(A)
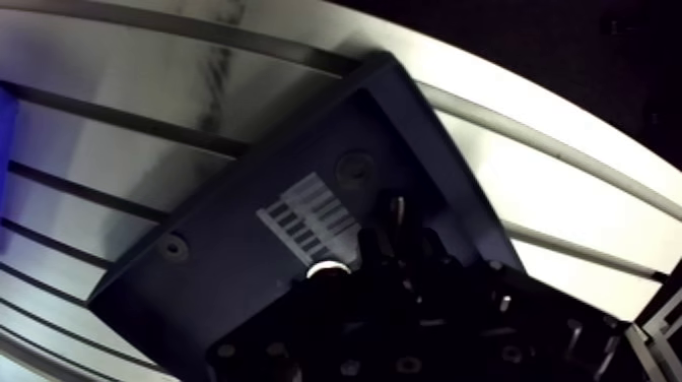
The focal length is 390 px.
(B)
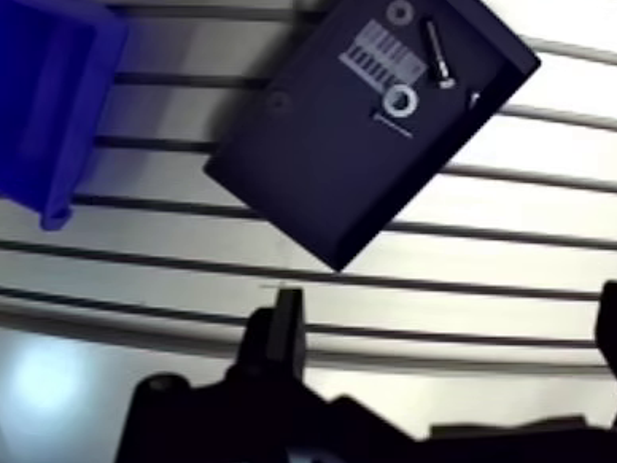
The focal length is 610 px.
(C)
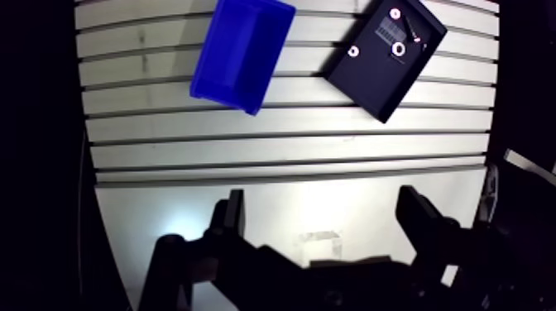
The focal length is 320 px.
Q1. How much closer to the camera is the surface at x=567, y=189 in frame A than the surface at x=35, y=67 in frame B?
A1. 24.2 cm

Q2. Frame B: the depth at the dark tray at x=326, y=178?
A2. approximately 44.2 cm

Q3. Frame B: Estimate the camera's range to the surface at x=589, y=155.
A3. approximately 42.4 cm

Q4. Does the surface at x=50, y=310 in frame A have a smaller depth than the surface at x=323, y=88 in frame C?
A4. yes

